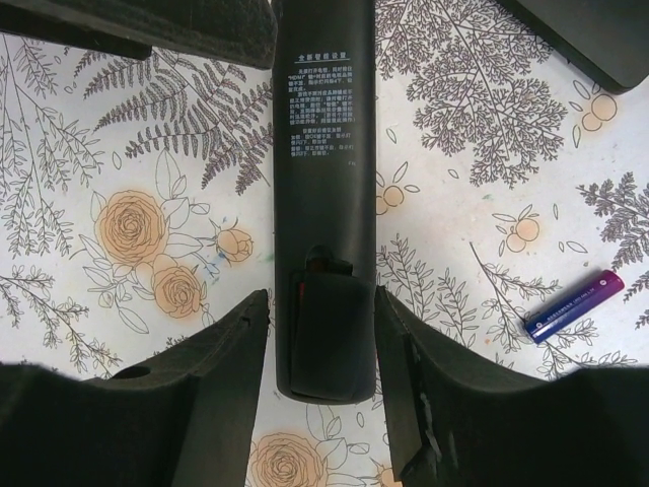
the purple-blue battery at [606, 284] distance (gripper tips) ... 5 inches.
